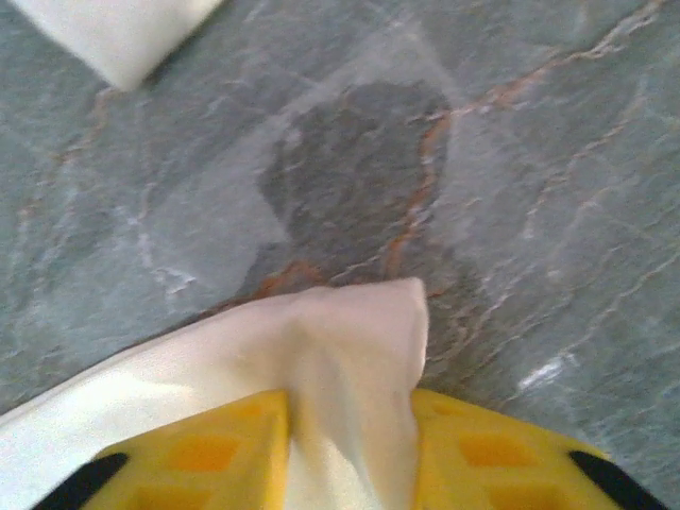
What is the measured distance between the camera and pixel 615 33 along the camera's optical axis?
74mm

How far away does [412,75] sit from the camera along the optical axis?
0.254 feet

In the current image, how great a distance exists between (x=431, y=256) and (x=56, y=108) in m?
0.081

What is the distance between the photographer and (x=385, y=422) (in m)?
0.081

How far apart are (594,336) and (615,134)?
0.136ft

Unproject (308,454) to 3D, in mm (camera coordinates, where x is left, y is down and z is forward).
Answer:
(7, 42, 86)

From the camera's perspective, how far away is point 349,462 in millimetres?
83

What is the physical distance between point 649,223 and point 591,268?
14mm

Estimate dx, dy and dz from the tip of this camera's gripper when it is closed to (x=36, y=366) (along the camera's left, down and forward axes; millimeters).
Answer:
(73, -8, 4)

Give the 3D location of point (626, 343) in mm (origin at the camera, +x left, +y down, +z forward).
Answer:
(-60, 20, 88)

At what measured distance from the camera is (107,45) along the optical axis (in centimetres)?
7.1

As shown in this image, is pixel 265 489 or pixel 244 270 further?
pixel 244 270

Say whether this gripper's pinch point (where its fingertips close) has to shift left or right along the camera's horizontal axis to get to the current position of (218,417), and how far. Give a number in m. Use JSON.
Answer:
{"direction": "left", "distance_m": 0.023}

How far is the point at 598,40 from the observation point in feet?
0.244

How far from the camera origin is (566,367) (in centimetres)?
9.0

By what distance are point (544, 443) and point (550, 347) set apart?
1.11 inches

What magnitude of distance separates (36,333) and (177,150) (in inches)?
2.19

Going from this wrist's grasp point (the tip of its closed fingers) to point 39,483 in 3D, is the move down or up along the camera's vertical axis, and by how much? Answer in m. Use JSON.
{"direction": "down", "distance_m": 0.023}

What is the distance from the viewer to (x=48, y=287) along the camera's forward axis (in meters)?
0.092

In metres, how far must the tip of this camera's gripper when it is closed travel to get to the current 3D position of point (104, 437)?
0.057

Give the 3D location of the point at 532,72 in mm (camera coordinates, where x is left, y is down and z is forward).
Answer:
(-35, -33, 76)

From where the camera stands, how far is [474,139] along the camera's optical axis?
8.0 cm

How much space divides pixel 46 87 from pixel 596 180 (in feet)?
0.360
